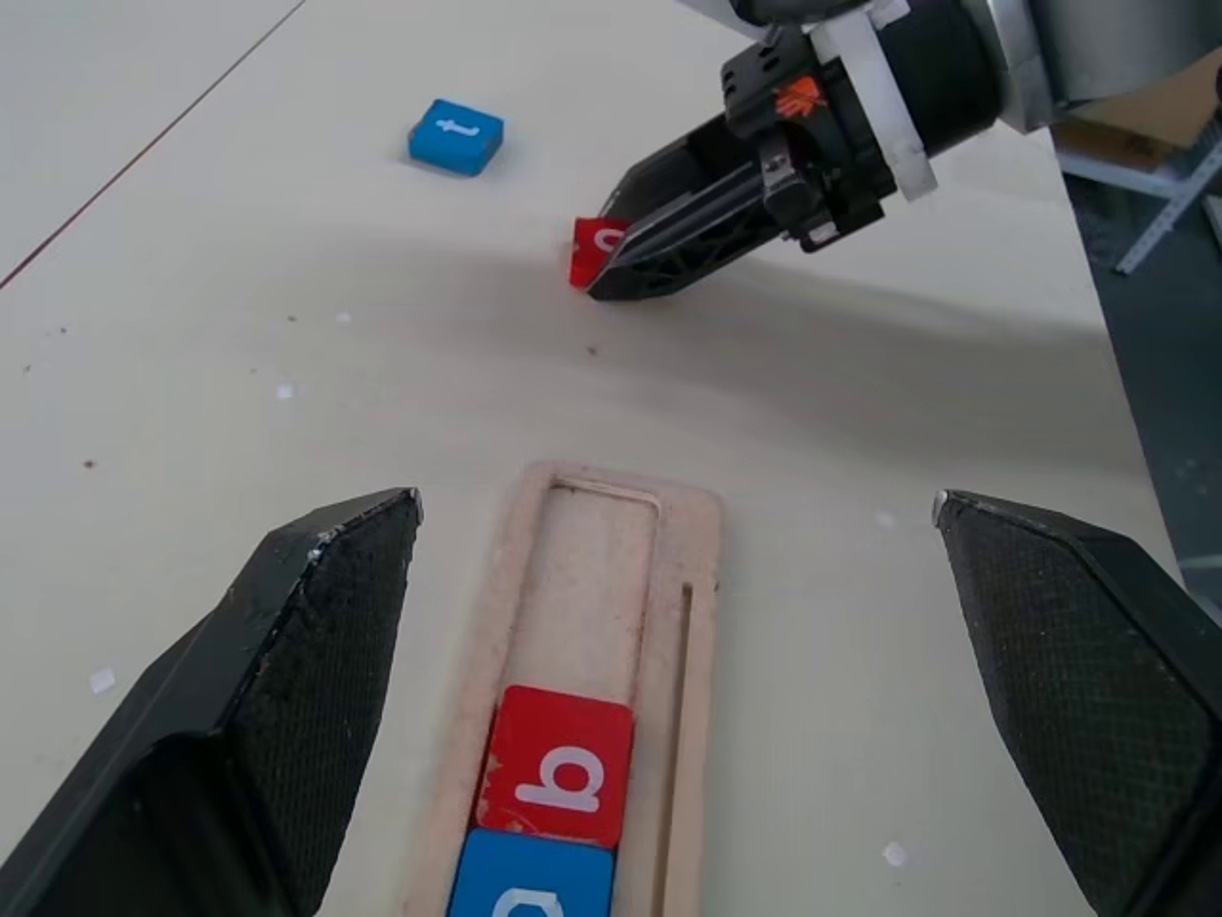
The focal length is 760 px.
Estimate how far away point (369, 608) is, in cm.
8.3
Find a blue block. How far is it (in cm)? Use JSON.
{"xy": [533, 883], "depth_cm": 15.3}
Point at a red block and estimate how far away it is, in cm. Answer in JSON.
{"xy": [589, 243], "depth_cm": 26.2}
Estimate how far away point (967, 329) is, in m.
0.290
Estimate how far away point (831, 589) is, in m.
0.212
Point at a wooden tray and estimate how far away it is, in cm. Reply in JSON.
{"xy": [608, 574], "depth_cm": 20.5}
